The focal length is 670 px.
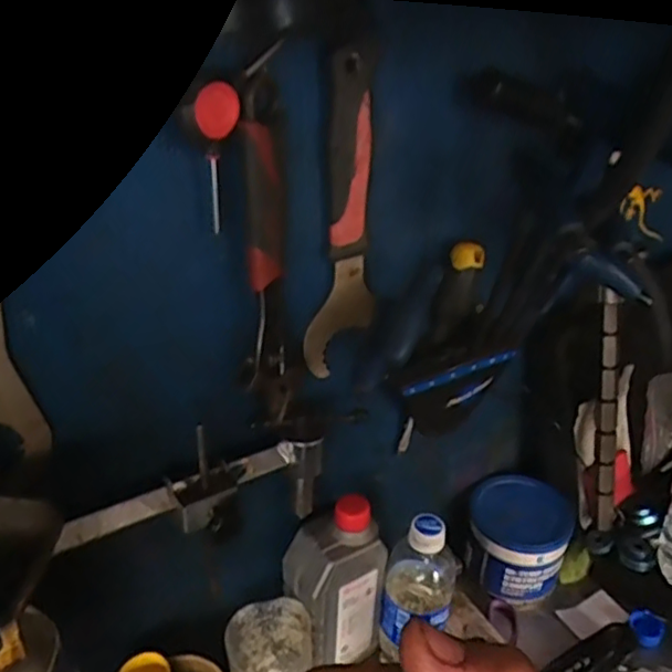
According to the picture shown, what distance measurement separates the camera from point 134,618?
22.31 inches

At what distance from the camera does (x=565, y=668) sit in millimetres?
621

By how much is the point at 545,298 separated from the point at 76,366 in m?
0.396

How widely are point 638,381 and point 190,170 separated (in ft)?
1.878

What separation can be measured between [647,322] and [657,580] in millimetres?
261

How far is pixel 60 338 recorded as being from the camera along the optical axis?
0.417 metres

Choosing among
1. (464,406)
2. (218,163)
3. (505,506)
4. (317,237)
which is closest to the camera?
(218,163)

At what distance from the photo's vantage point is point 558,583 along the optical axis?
2.348 feet

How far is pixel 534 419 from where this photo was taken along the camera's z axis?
2.291 feet

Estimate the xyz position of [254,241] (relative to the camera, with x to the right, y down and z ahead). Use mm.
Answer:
(-52, -61, 435)

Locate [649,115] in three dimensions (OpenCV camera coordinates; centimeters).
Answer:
(19.1, -13.5, 41.1)

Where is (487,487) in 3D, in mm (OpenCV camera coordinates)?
(158, 158, 702)

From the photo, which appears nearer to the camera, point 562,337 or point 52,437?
point 52,437

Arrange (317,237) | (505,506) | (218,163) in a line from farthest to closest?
1. (505,506)
2. (317,237)
3. (218,163)

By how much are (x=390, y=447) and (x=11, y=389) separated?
342mm

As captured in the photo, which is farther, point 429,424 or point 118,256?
point 429,424

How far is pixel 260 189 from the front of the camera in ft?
1.375

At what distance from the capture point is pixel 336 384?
21.45 inches

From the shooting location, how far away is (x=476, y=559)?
0.702 metres

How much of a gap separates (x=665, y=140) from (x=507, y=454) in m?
0.412

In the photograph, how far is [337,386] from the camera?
1.787ft

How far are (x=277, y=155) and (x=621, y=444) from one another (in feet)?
1.781

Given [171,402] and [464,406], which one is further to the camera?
[464,406]
